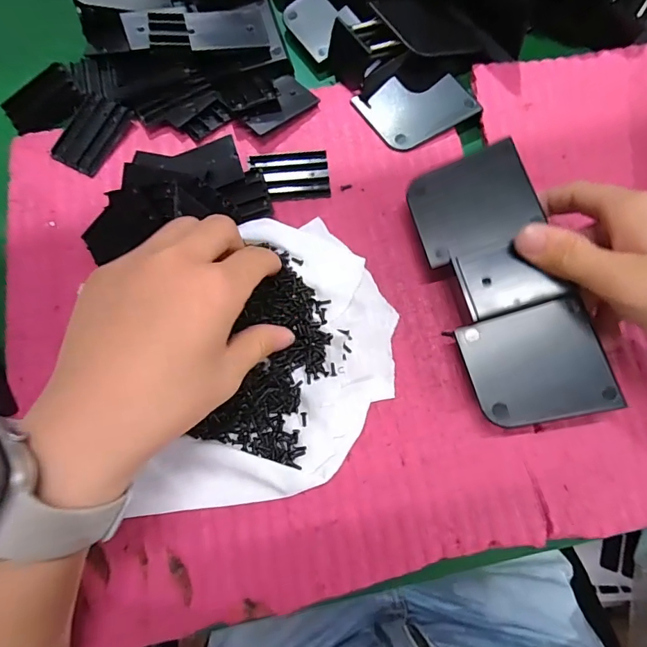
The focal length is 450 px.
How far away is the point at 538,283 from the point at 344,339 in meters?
0.113

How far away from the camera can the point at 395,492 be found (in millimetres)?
252

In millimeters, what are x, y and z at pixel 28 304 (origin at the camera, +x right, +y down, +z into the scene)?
(-184, -12, 281)

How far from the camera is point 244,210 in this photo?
0.286m

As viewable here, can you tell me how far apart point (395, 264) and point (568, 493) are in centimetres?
16.5

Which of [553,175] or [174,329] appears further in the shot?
[553,175]

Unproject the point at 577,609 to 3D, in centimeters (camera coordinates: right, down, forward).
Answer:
(24.5, 27.5, 43.4)

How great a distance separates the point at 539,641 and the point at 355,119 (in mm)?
463

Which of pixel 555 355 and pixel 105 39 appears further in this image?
pixel 105 39

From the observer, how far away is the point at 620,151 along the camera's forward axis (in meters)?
0.315

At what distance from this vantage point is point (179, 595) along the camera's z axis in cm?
23.8

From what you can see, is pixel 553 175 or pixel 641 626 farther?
pixel 641 626

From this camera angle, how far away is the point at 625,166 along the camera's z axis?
0.312 m

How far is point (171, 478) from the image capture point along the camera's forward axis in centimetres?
25.0

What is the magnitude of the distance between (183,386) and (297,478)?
9.2cm

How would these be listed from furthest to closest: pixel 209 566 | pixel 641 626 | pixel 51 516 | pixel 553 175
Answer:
1. pixel 641 626
2. pixel 553 175
3. pixel 209 566
4. pixel 51 516

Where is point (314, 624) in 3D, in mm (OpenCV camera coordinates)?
(-8, 273, 408)

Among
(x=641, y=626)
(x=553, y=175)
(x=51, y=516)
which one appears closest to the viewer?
(x=51, y=516)

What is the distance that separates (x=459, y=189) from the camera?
273 mm

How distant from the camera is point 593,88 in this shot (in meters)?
0.329

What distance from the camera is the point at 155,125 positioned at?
1.046 ft

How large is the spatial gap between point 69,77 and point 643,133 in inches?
16.15

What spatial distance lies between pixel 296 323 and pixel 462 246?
108 millimetres
